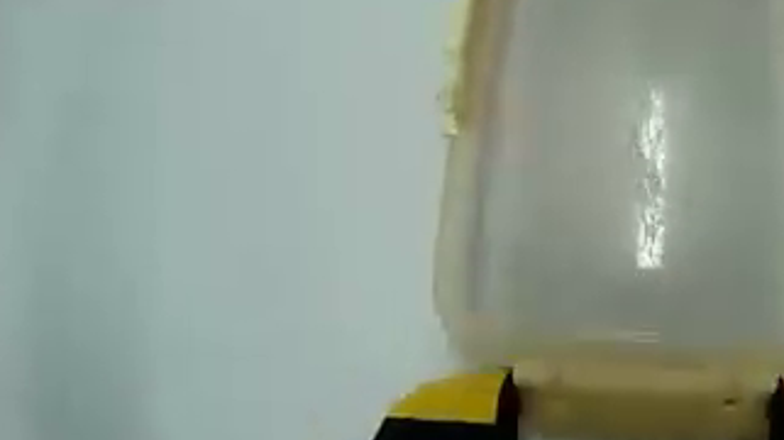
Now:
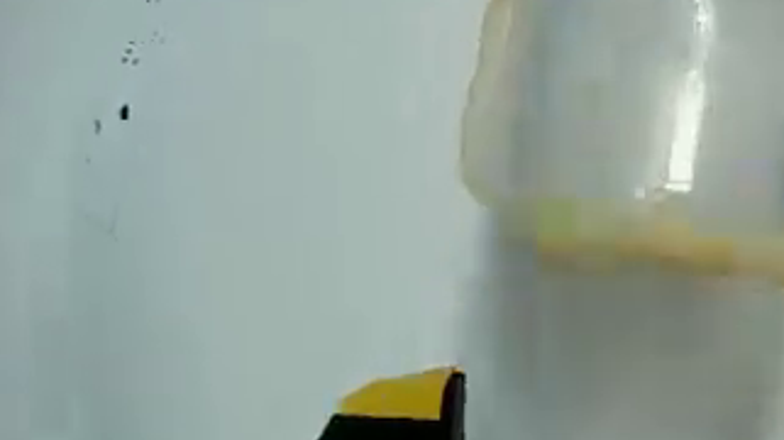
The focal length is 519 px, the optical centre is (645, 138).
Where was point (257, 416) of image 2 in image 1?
[243, 37]
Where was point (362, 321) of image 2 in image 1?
out of view
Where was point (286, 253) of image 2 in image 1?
out of view
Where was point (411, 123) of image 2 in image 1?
out of view
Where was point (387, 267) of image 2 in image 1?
out of view
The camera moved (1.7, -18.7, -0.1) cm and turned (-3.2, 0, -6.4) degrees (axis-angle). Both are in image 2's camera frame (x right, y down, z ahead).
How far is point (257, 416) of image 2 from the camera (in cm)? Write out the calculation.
Match in image 1: (243, 37)
Lens distortion: too large to triangulate
Estimated depth ≈ 15.3 cm
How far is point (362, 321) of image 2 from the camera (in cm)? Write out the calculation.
Match in image 1: out of view, so can't triangulate
Estimated depth ≈ 16.9 cm
